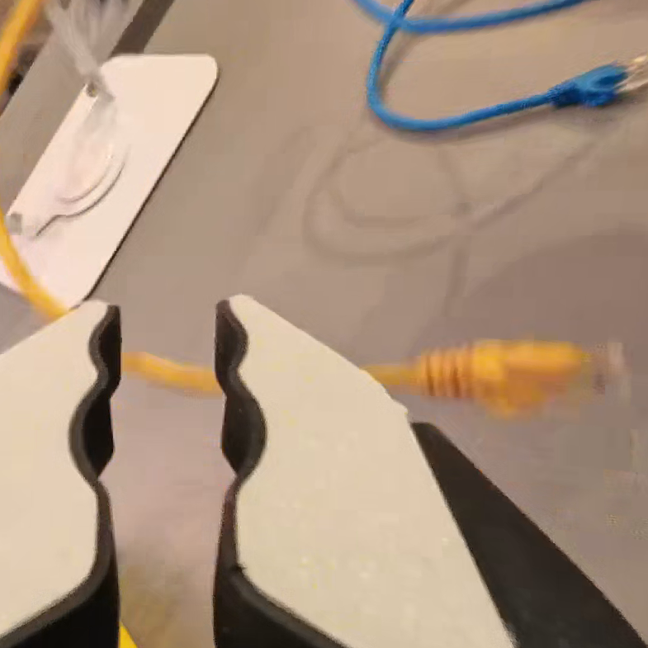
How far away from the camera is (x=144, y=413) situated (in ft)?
1.26

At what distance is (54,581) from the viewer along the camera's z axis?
65 mm

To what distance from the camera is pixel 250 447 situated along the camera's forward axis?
9.1 centimetres

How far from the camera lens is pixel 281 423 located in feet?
0.31

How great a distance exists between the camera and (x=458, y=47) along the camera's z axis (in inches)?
15.99

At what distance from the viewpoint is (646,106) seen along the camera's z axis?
1.115 ft

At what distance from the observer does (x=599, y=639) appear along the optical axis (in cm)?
7.2

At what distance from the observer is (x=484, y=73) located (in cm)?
39.0
